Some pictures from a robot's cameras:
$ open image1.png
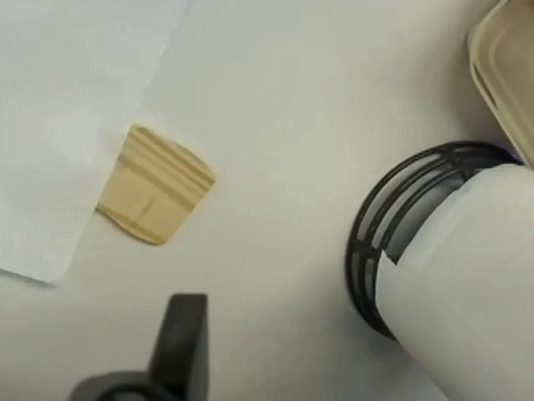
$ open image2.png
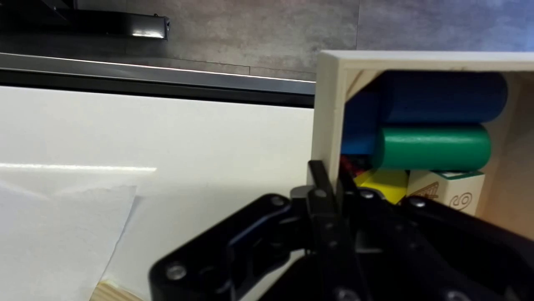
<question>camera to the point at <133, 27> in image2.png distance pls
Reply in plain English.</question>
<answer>Around 112.9 cm.</answer>
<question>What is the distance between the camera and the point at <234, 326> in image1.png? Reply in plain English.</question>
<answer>It's about 57.0 cm away.</answer>
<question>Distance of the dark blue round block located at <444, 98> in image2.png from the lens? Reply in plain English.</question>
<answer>Close to 17.1 cm.</answer>
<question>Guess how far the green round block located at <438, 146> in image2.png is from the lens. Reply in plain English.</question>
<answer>The camera is 18.0 cm from the green round block located at <438, 146> in image2.png.</answer>
